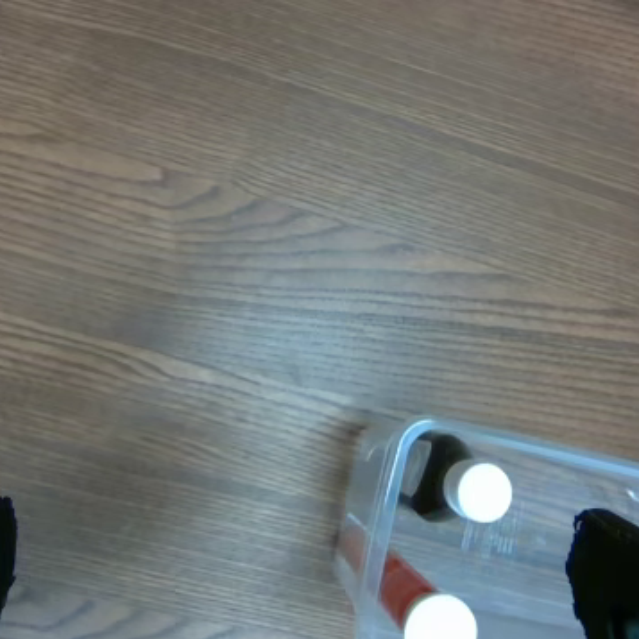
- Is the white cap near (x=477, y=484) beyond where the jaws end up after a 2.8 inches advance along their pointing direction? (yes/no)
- Yes
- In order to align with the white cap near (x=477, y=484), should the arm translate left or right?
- It's right for the white cap near (x=477, y=484).
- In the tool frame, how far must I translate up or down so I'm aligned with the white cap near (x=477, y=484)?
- Go 5.2 inches down.
